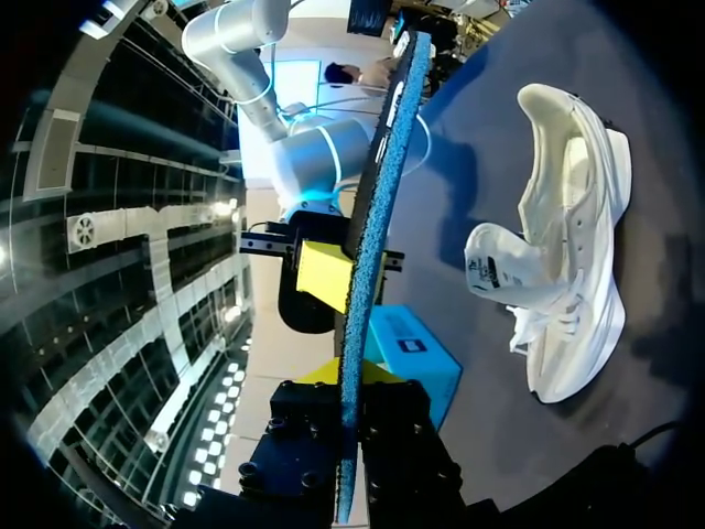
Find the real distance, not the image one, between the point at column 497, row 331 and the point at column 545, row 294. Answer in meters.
Straight line: 0.21 m.
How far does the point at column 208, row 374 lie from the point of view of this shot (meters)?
I'd estimate 5.05 m.
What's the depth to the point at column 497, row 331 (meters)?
Looks like 0.30 m.
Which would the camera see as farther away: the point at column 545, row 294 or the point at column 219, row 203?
The point at column 219, row 203, by depth.
